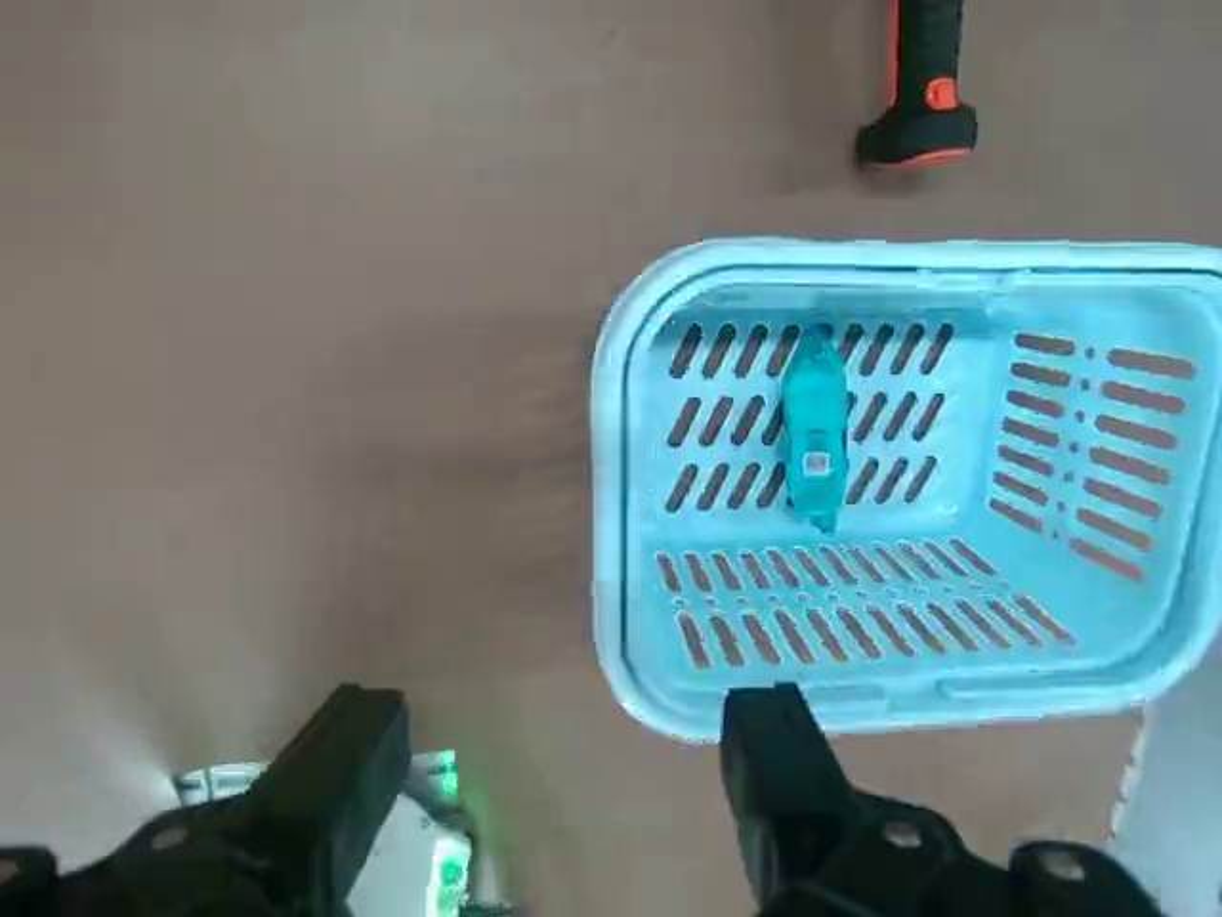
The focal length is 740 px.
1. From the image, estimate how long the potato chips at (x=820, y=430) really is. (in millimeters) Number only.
132
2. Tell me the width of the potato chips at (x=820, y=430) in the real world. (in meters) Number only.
0.040
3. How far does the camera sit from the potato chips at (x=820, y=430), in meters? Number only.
0.463
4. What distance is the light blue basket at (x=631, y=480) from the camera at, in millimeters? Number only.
319
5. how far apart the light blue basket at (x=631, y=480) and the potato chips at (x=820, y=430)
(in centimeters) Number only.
19.0
